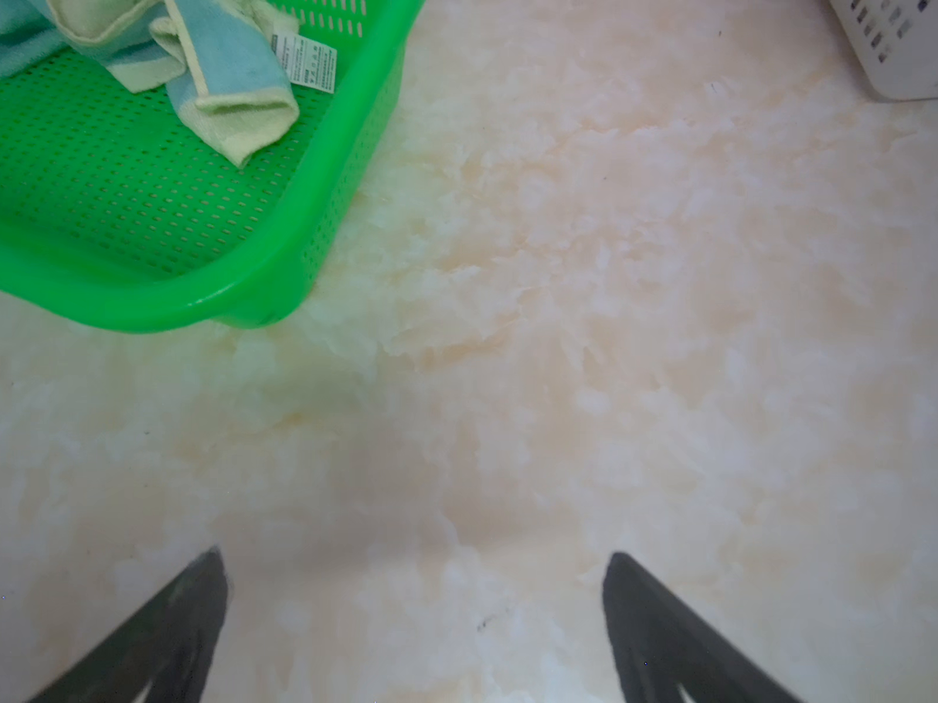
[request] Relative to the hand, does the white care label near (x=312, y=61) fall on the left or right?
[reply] left
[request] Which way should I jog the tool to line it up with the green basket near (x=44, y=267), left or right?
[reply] left
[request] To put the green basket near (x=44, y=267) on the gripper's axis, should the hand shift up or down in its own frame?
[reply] up
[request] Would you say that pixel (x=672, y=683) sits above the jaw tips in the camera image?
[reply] no
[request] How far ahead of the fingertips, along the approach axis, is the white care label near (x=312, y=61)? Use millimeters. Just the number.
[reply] 256
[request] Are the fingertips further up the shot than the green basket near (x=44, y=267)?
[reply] no
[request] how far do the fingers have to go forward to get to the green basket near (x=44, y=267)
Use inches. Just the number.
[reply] 2.8
